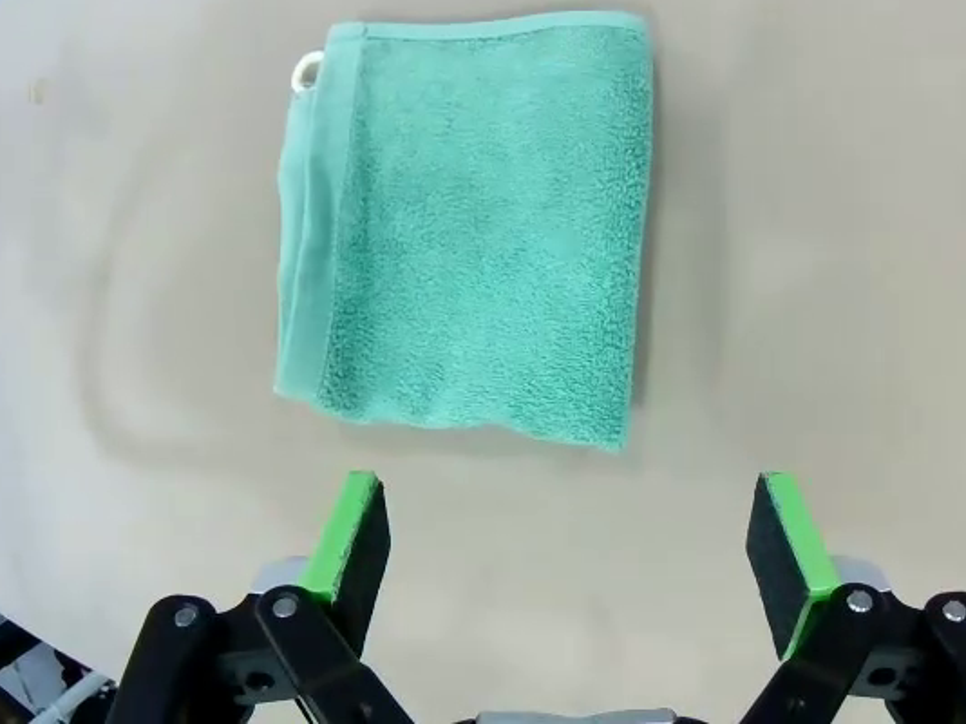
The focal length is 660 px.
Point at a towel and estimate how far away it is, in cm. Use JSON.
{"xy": [465, 227], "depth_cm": 30.4}
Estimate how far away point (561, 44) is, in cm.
28.3
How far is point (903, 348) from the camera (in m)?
0.274
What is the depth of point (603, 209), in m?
0.289
